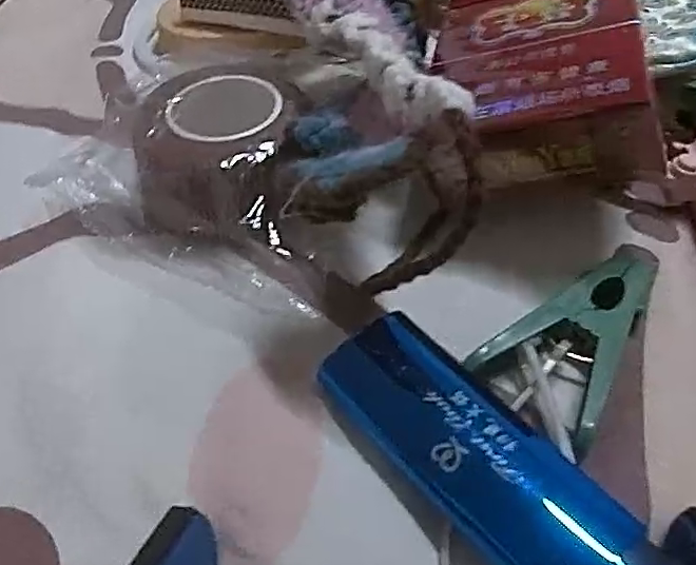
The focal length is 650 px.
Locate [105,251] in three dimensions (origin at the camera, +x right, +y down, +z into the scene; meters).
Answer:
(-0.060, -0.008, 0.153)

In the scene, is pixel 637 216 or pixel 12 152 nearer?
pixel 637 216

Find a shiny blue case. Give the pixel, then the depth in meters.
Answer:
[496,484], 0.103 meters

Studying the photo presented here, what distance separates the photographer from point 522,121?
130 mm

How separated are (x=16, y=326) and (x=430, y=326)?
9.8cm

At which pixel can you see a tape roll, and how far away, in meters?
(217,145), 0.146 meters

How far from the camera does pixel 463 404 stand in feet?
0.372

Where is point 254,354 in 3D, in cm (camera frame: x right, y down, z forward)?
(-2.0, 1.5, 13.4)

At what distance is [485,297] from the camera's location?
0.142 meters

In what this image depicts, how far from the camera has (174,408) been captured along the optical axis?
0.414 ft

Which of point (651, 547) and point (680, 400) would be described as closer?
point (651, 547)

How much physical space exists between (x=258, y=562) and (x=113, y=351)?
5.7cm

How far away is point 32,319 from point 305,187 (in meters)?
0.077

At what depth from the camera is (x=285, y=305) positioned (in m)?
0.142

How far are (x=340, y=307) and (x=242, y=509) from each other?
0.050m

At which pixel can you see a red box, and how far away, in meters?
(546, 41), 0.142 meters

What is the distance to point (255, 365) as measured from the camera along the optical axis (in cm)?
13.2

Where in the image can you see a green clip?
(571, 334)

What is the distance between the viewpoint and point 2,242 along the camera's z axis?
0.519 ft

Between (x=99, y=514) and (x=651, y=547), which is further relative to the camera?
(x=99, y=514)

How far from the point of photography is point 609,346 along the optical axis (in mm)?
124
